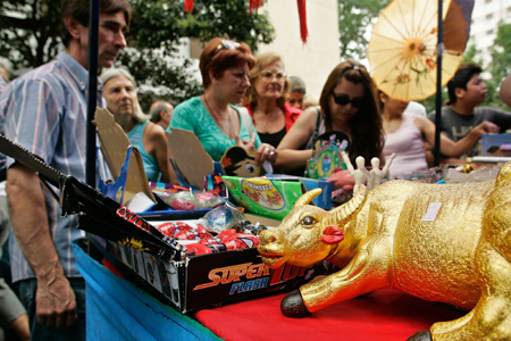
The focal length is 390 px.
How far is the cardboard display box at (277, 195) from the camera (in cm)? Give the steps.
Endpoints: (231, 197), (331, 201)
Actual size: about 28.3 cm
Size in the image = sqrt((331 - 231)^2 + (201 - 197)^2) = 100 px
Depth = focal length * actual size / size in the image = 390 * 28.3 / 100 = 110.4 cm
